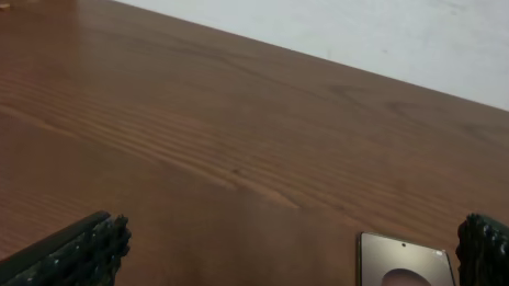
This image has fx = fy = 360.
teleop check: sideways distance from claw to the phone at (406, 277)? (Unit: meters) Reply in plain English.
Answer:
Maybe 0.090 metres right.
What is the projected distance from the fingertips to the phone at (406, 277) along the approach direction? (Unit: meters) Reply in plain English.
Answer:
Around 0.123 metres to go.
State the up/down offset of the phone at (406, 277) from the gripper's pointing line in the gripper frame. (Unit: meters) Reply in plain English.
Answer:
A correction of 0.173 metres down.
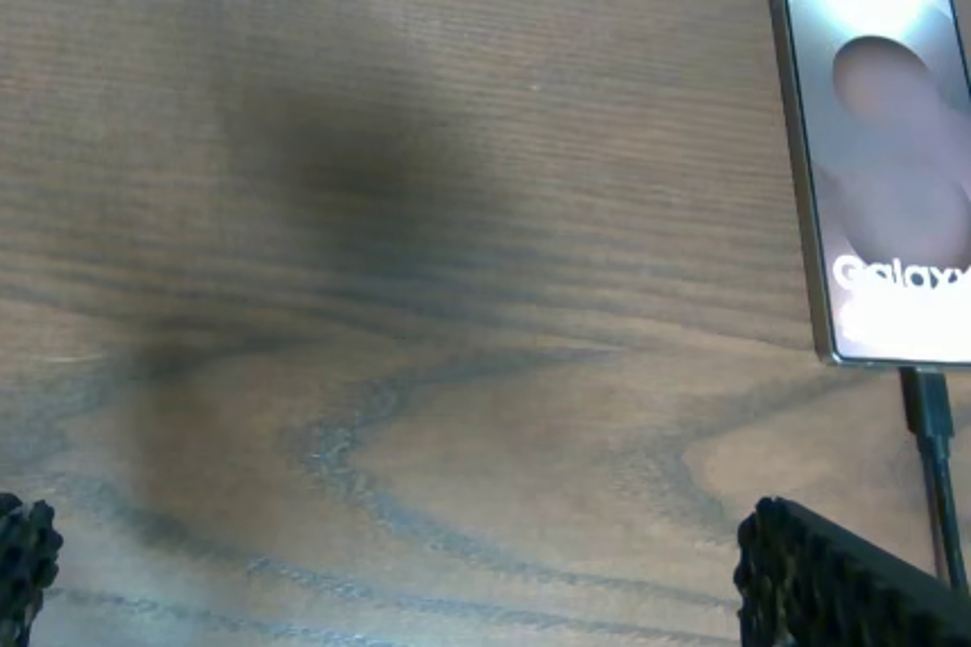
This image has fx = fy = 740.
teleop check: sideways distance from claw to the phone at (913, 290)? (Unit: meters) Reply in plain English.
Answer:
Maybe 0.191 metres right.
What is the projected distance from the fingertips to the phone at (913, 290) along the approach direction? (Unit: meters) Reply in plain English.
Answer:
Around 0.170 metres to go.
